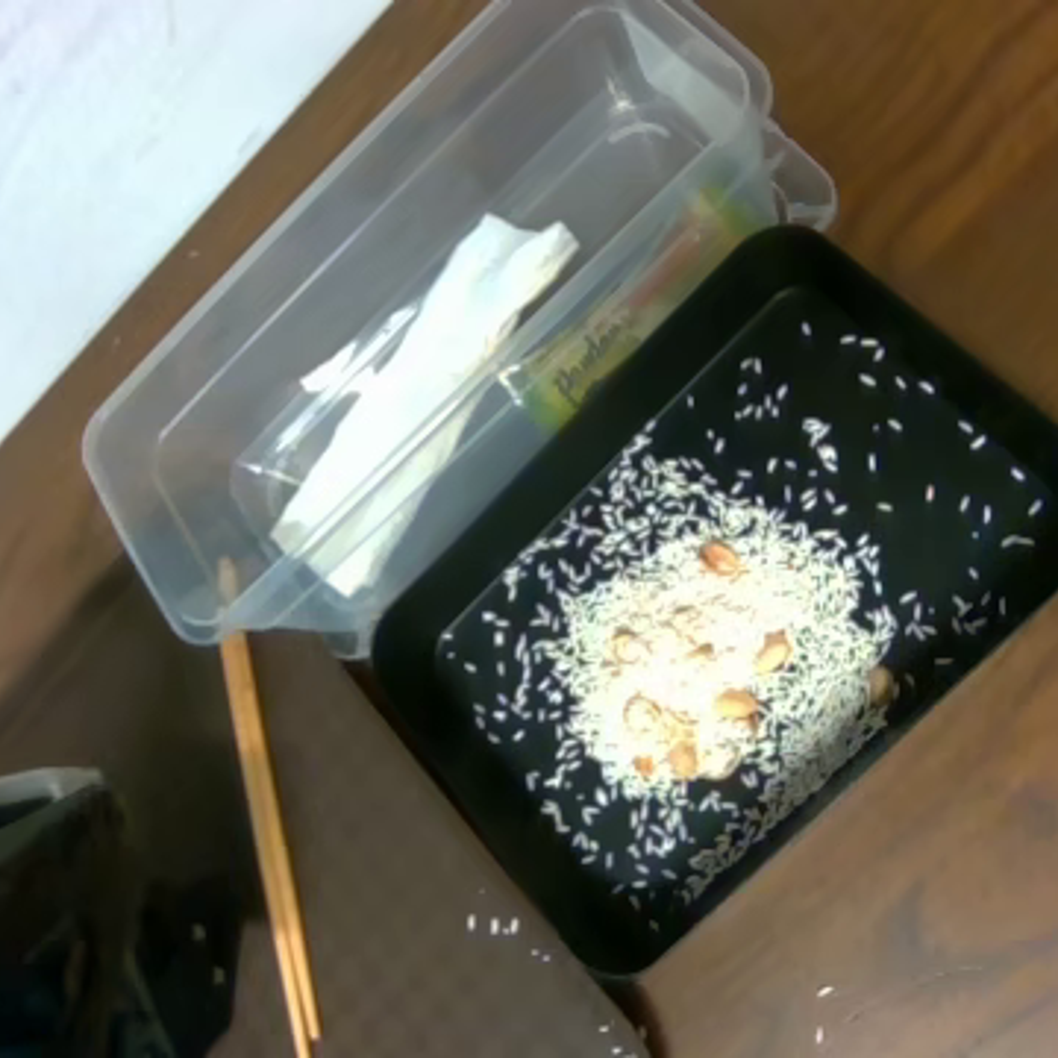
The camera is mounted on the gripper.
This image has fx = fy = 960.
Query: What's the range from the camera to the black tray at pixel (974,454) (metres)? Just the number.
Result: 0.387
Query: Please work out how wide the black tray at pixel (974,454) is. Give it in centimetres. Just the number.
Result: 19.0
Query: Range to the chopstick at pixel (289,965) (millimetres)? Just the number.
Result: 452
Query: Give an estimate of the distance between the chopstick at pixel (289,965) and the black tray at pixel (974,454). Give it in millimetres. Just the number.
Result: 389
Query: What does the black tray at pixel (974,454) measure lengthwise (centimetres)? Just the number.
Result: 28.6
